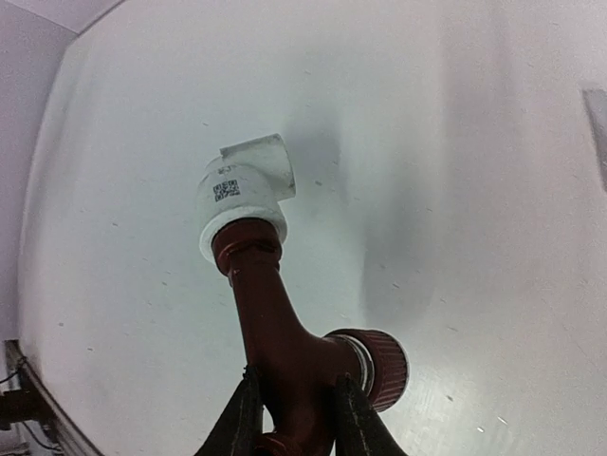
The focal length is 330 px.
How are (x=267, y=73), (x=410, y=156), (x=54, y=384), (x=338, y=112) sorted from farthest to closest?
(x=54, y=384), (x=267, y=73), (x=338, y=112), (x=410, y=156)

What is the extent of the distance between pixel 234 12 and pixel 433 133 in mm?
232

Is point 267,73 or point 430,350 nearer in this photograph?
point 430,350

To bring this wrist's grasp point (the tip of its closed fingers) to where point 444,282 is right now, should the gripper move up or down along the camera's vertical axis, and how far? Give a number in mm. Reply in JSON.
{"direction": "up", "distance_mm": 22}

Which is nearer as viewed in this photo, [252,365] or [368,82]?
[252,365]

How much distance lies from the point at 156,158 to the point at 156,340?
174mm

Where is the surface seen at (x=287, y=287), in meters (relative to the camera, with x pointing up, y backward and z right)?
(-0.038, -0.211, -0.006)

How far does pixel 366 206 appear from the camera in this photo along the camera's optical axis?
191mm

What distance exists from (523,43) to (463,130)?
7.7cm

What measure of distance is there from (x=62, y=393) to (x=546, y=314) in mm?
627

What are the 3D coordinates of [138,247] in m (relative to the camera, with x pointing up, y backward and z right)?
(-0.019, -0.296, -0.155)

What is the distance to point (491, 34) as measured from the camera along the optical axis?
0.519ft

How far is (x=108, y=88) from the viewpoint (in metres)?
0.38

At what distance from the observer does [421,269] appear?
172 millimetres

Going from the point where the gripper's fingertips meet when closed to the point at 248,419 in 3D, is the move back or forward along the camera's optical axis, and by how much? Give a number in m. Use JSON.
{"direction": "back", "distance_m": 0.024}

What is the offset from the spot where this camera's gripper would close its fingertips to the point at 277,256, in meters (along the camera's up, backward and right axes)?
(0.041, -0.031, -0.010)

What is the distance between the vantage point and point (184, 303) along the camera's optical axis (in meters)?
0.26

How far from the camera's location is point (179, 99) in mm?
290

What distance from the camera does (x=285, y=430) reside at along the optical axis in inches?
3.05

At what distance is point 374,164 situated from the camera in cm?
19.1

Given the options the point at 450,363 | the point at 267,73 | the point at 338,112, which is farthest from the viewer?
the point at 267,73

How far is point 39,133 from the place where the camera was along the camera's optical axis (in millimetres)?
554

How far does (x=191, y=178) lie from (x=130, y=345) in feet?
0.60

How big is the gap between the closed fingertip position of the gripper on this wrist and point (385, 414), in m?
0.11

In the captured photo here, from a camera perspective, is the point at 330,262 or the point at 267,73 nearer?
the point at 330,262

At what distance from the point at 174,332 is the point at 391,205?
205 mm

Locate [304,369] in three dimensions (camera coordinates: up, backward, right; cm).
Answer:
(-4.1, -9.1, 0.2)
